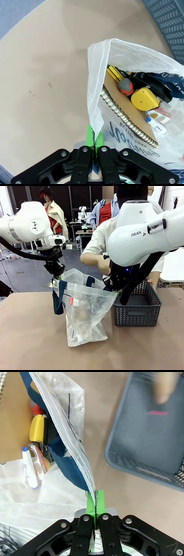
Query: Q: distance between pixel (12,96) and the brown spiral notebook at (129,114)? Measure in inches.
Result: The vector from pixel (12,96) to the brown spiral notebook at (129,114) has a length of 12.1 inches.
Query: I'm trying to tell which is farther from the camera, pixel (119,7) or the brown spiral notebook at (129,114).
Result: Comparing how far pixel (119,7) and the brown spiral notebook at (129,114) are from the camera, the farther is pixel (119,7).
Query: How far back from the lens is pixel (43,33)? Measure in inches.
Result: Looking through the camera, pixel (43,33) is about 12.4 inches away.
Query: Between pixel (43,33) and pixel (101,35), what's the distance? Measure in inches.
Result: The vector from pixel (43,33) to pixel (101,35) has a length of 5.7 inches.
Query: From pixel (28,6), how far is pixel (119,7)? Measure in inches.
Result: The distance separating pixel (28,6) and pixel (119,7) is roughly 46.2 inches.
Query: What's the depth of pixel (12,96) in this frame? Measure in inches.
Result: The camera sees pixel (12,96) at a depth of 13.6 inches.
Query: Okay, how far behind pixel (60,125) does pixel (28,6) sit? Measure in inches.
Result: Behind pixel (60,125), at a greater camera distance, sits pixel (28,6), by 26.9 inches.
